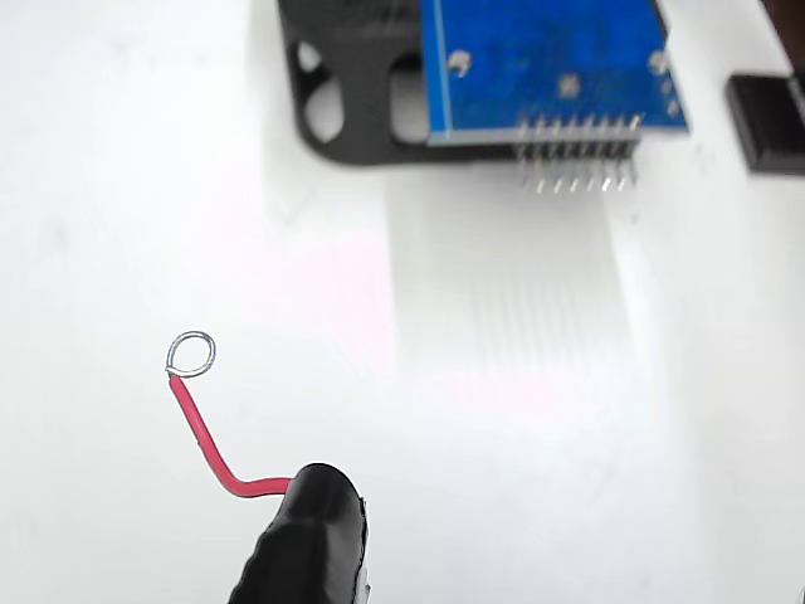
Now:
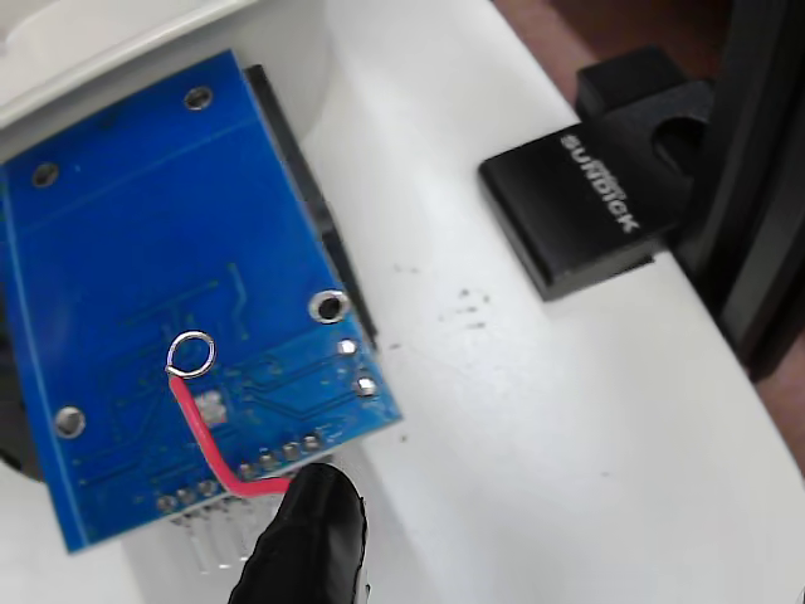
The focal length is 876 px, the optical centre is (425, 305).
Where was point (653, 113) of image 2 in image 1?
out of view
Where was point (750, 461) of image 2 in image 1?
out of view
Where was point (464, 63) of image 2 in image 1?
[730, 22]
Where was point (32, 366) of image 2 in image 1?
[437, 29]
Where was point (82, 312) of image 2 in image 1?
[488, 12]
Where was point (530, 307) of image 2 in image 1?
[740, 173]
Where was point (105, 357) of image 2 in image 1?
[500, 38]
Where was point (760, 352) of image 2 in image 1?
out of view
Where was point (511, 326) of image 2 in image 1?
[725, 178]
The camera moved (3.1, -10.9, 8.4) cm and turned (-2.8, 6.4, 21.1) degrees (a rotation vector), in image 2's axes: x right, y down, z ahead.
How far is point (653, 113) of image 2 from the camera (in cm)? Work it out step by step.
Match in image 1: out of view, so can't triangulate
Depth by eye: about 26.9 cm
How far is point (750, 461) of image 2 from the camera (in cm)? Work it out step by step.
Match in image 1: out of view, so can't triangulate
Depth by eye: about 23.7 cm
